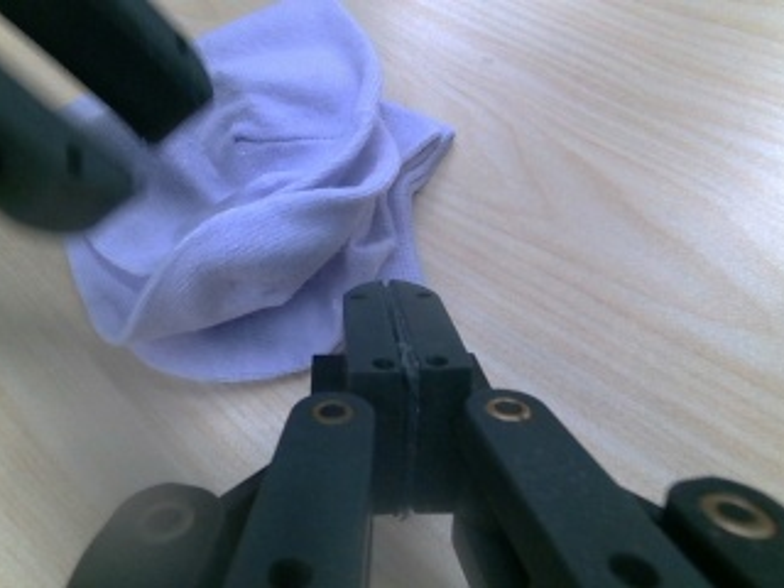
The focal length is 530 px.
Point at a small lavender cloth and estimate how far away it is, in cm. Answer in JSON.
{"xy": [263, 224], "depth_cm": 8.6}
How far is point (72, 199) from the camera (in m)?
0.080
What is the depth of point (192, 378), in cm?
12.0
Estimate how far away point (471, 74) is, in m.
0.174
